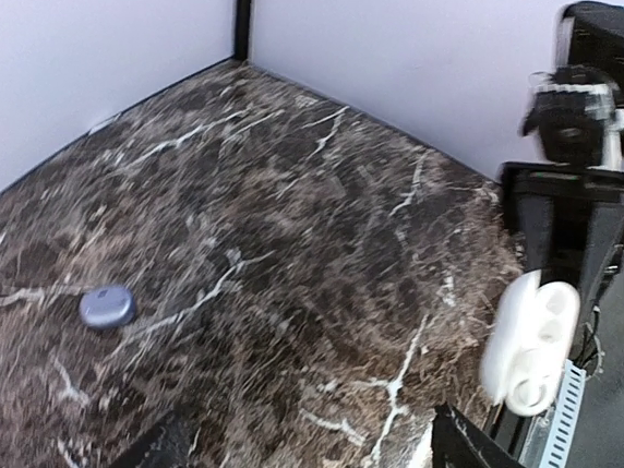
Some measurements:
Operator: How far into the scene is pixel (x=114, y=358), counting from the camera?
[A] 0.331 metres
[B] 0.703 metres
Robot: A
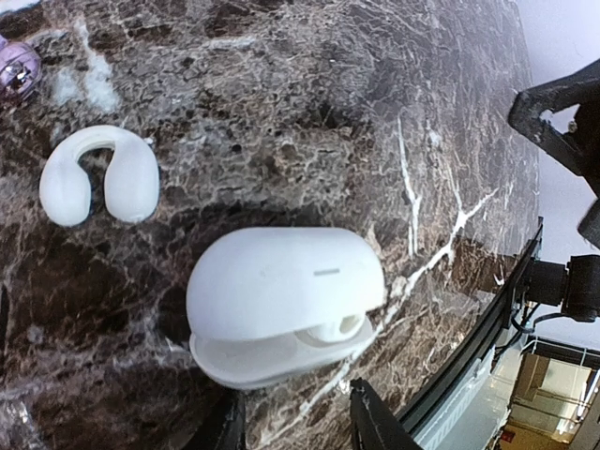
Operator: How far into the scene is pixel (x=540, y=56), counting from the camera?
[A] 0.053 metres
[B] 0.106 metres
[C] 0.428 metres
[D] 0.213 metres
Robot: C
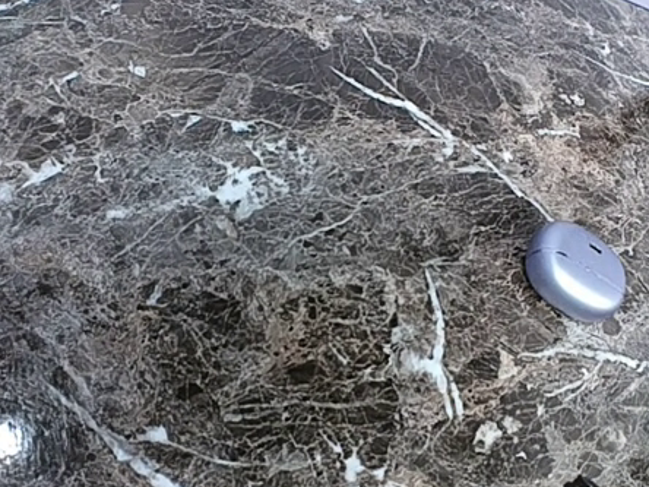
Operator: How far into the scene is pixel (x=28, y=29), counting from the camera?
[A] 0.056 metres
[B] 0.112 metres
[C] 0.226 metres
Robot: C
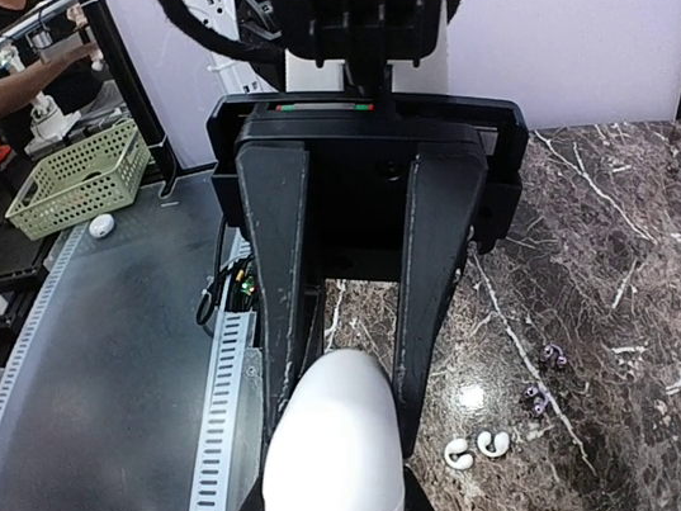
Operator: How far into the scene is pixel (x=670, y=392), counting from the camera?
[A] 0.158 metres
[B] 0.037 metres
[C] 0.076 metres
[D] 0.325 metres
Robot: D
